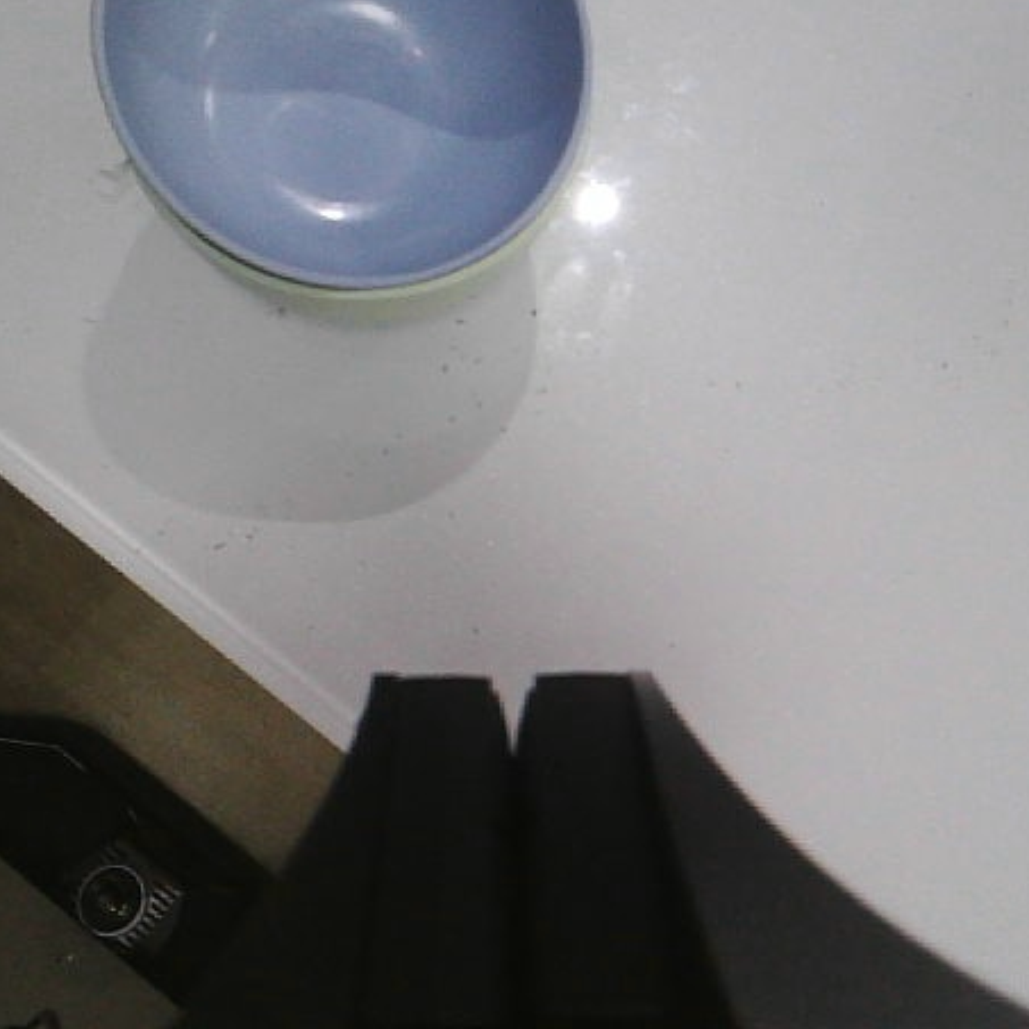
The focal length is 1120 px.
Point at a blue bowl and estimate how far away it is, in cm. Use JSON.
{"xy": [350, 110], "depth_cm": 36.6}
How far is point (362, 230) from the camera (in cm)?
35.8
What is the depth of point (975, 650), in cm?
34.0
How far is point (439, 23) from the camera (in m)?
0.364
